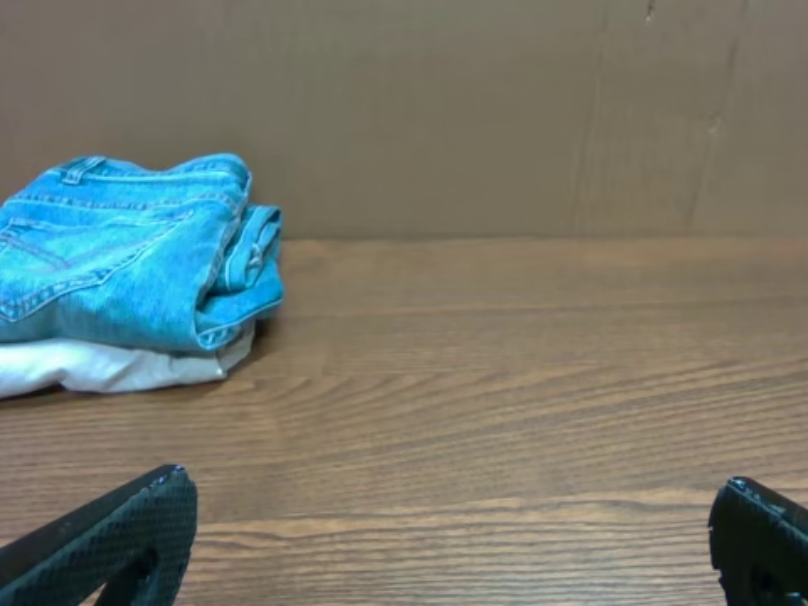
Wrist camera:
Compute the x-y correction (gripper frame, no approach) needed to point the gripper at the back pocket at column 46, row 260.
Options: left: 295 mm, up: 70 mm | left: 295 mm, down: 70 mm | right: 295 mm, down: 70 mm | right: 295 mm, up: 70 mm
left: 295 mm, down: 70 mm
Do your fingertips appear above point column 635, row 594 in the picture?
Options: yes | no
yes
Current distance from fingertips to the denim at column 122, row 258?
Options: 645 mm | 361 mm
361 mm
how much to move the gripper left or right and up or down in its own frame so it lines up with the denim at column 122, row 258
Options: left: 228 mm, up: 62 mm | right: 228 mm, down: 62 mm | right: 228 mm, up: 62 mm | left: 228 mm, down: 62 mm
left: 228 mm, down: 62 mm
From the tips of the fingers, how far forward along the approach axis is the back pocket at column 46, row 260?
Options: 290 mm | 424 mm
290 mm
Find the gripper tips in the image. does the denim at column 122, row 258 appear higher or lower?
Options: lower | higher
higher
